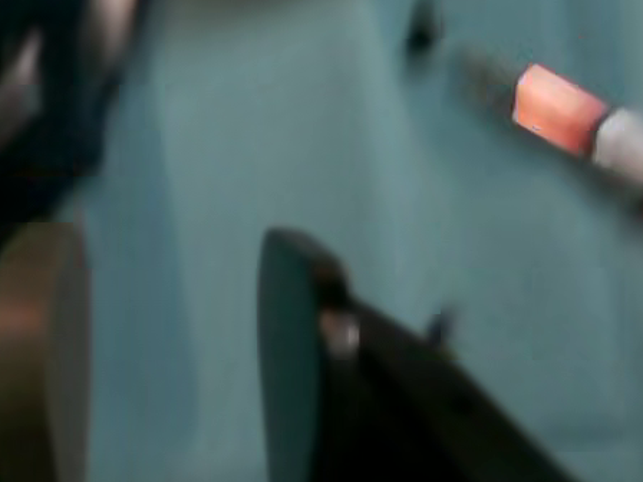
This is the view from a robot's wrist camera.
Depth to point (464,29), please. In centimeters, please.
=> 24 cm
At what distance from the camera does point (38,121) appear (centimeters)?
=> 19 cm
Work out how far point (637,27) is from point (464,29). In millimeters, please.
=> 51 mm
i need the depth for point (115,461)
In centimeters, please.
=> 19 cm
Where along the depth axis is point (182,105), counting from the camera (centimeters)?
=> 22 cm
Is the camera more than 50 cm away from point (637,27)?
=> No
